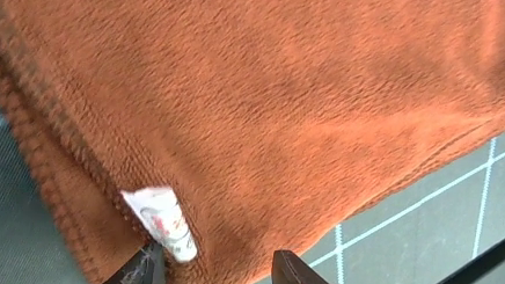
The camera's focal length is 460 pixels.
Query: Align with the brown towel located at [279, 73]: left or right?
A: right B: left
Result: A
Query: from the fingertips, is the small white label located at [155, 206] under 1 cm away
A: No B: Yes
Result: A
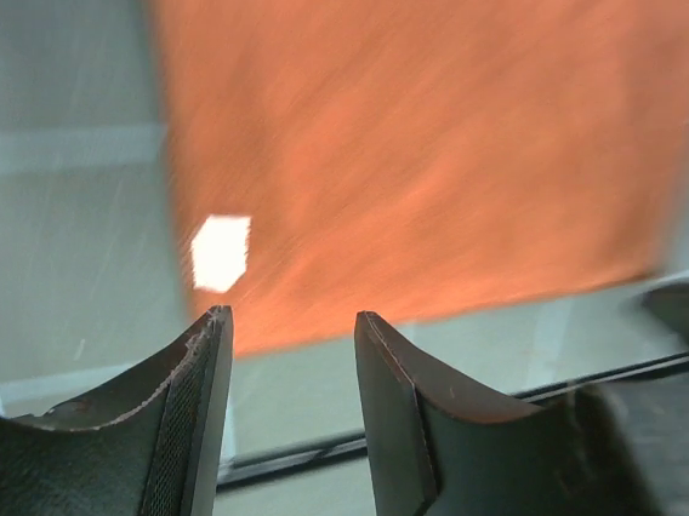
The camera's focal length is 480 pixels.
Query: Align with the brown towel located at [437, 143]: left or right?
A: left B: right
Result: B
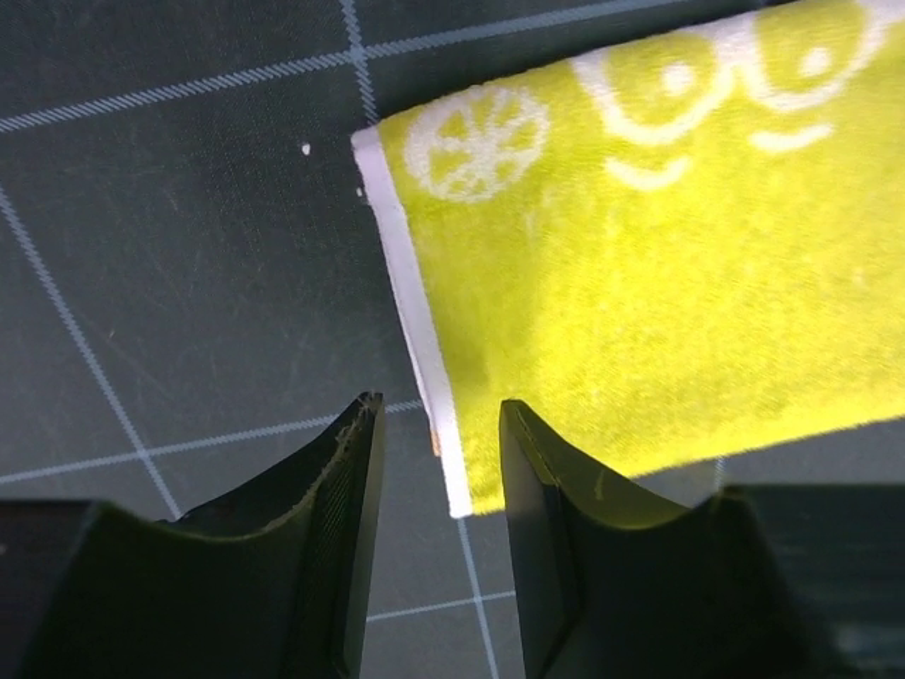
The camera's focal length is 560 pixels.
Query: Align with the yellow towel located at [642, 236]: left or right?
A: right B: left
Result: A
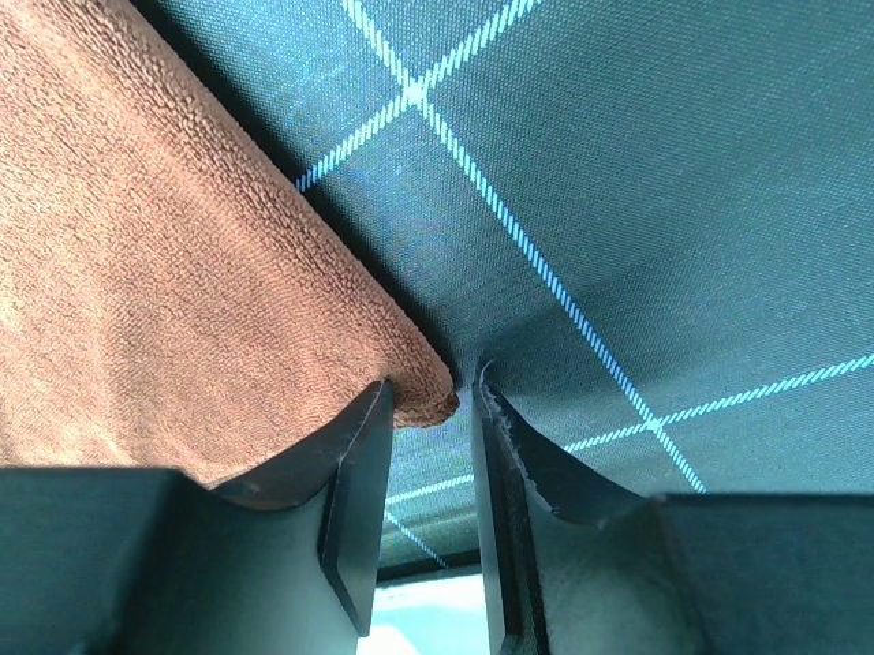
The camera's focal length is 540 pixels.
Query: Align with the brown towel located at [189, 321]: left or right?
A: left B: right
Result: A
